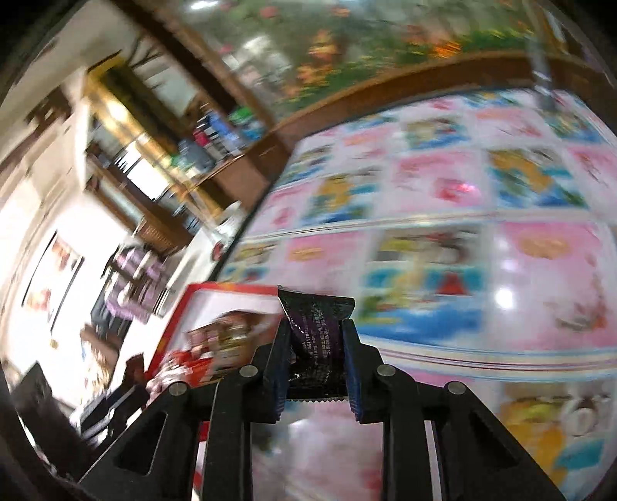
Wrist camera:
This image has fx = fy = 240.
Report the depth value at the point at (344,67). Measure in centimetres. 90.5
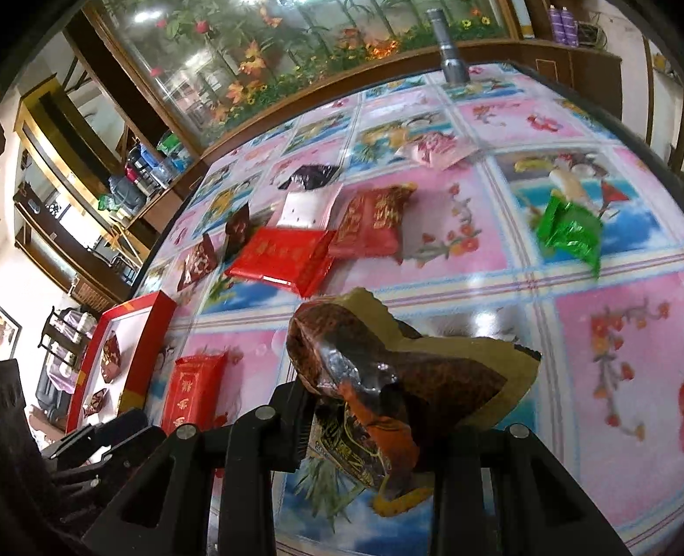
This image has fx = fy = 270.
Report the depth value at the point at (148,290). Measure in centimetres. 37.6
